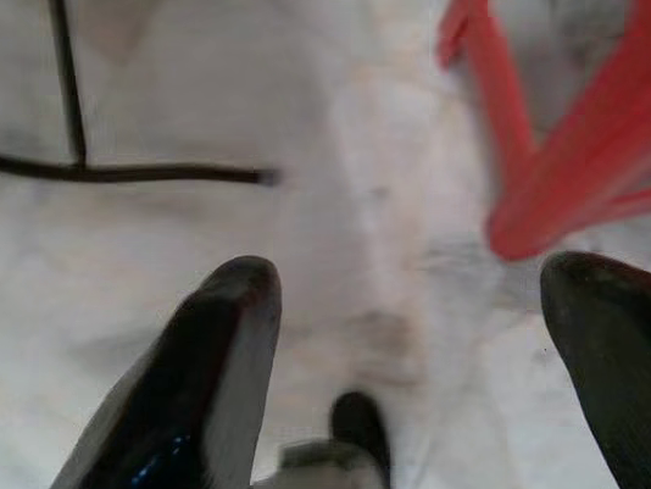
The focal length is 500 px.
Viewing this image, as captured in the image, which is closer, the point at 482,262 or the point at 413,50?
the point at 482,262

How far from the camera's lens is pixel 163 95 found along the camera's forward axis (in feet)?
2.714

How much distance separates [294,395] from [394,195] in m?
0.298

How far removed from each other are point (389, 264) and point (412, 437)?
0.222 m

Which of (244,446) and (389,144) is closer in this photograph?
(244,446)

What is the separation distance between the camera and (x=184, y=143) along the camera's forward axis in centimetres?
80.6

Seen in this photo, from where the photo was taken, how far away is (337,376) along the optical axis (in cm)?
64.0

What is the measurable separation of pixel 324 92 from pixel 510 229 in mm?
375

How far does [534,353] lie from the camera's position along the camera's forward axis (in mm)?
611

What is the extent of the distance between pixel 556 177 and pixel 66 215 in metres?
0.716

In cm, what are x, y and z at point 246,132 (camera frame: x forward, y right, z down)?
(78.9, -12.3, -17.7)

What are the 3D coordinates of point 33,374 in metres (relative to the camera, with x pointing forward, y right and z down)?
(0.703, -0.403, 0.181)

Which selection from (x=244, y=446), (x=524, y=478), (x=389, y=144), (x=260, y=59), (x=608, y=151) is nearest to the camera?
(x=244, y=446)

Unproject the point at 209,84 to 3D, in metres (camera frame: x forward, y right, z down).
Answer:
(0.822, -0.190, -0.262)

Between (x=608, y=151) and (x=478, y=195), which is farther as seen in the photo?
(x=478, y=195)

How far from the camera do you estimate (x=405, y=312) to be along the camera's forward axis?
64.3 centimetres

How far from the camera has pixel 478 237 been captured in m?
0.648

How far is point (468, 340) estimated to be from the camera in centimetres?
62.5

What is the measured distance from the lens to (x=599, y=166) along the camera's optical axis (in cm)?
38.4

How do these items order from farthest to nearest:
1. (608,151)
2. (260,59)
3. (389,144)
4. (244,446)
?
(260,59) → (389,144) → (608,151) → (244,446)

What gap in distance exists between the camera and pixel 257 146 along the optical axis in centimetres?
77.5

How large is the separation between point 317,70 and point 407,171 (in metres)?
0.240

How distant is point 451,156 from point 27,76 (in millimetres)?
717
